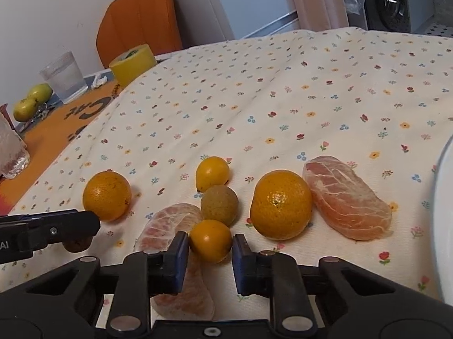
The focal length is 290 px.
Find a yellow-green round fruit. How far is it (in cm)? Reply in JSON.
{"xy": [220, 201], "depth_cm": 18.5}
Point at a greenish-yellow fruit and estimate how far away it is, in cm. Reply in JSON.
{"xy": [41, 91], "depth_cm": 68.7}
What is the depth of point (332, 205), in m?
0.150
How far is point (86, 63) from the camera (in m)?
1.146
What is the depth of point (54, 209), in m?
0.284
